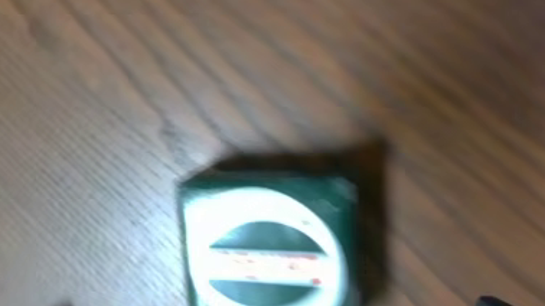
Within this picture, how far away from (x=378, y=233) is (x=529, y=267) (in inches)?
2.01

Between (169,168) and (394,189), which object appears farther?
(169,168)

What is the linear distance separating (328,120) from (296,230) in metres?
0.043

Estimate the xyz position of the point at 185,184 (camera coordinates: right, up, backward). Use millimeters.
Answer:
(-34, -12, -180)

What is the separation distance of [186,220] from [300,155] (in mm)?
50

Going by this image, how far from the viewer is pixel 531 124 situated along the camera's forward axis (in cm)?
16.4

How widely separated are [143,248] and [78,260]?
0.039m

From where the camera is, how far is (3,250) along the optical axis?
0.760 feet

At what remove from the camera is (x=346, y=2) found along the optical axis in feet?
0.560

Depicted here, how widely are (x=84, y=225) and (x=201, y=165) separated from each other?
0.231 ft

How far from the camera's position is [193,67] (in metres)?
0.188

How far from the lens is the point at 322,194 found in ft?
0.544

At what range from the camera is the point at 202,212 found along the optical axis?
172 millimetres

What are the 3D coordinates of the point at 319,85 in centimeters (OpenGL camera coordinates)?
(1.7, 2.4, -17.8)

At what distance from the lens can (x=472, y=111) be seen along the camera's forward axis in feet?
0.549

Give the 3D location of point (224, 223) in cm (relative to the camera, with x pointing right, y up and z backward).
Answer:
(-1.8, -2.6, -17.0)

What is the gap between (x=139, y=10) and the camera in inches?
7.47

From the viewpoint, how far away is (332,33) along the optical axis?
0.570 ft

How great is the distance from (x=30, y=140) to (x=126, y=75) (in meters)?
0.063

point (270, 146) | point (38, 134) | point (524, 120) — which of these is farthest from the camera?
point (38, 134)

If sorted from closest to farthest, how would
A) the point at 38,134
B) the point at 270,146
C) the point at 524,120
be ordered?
the point at 524,120 < the point at 270,146 < the point at 38,134
